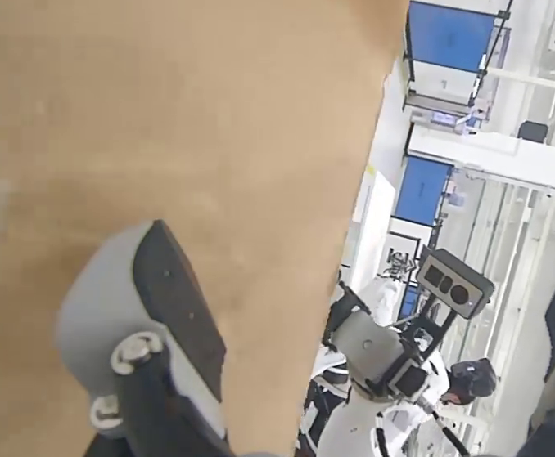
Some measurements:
Which is more close to camera, point (548,177) or point (435,333)?
A. point (435,333)
B. point (548,177)
A. point (435,333)

What is the distance between the camera and point (97,360)?
A. 8.9 centimeters
B. 18.2 centimeters
A. 8.9 centimeters

What's the z-distance of point (181,403) from the camera?
A. 3.9 centimeters
B. 7.7 centimeters
B. 7.7 centimeters

How far away from the viewer does point (208,391) sit?
A. 19.6 centimeters
B. 4.3 centimeters
C. 2.0 centimeters
D. 9.2 centimeters
D. 9.2 centimeters

